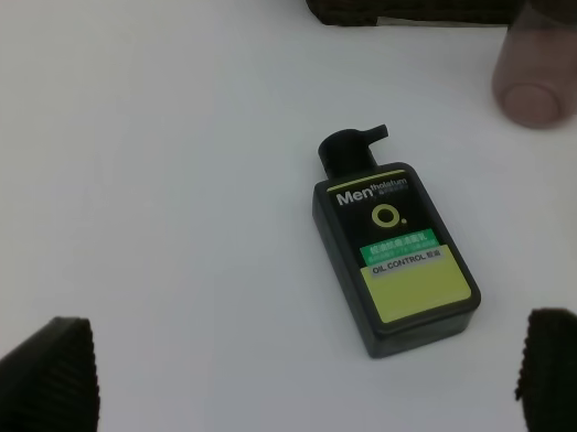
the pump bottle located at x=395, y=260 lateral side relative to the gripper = right
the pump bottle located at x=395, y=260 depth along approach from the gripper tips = 8.8 inches
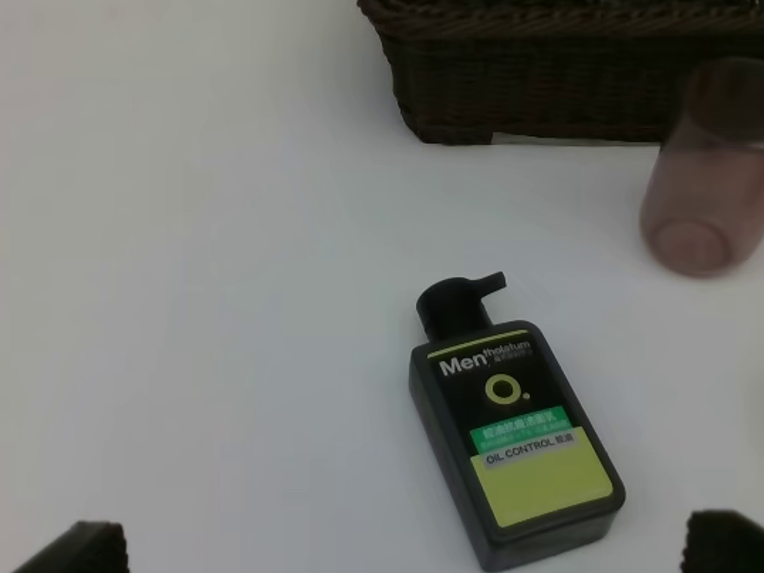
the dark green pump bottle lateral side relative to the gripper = right
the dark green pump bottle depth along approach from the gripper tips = 9.0 inches
